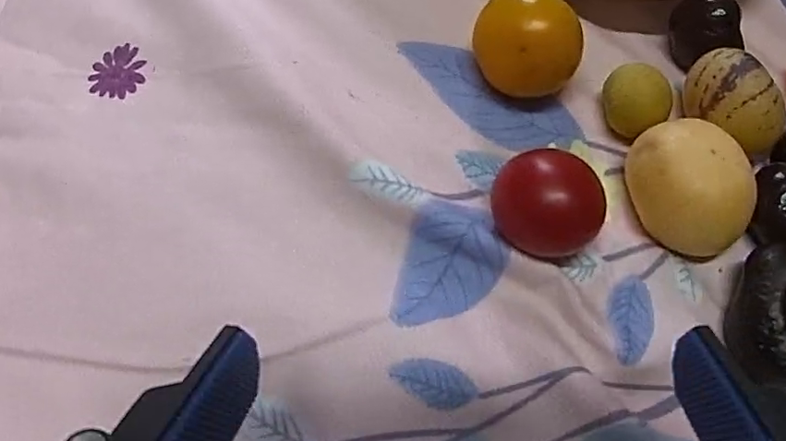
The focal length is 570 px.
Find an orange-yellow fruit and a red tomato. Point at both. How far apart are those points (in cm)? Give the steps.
Orange-yellow fruit: at (526, 41), depth ≈ 18.1 cm
Red tomato: at (546, 201), depth ≈ 14.9 cm
Gap across the image ≈ 5.0 cm
Depth gap = 18.1 − 14.9 = 3.2 cm
Total distance = √(gap across the image² + depth gap²) = √(5.0² + 3.2²) = 5.9 cm
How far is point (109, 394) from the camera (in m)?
0.124
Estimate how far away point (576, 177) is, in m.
0.154
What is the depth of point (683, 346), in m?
0.110
